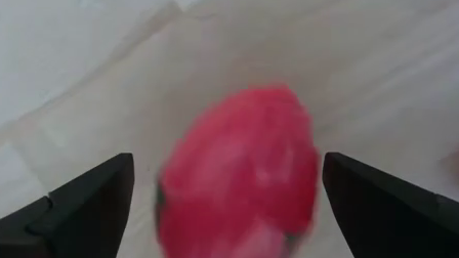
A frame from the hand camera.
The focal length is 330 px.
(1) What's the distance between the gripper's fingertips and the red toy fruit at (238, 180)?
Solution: About 1.9 cm.
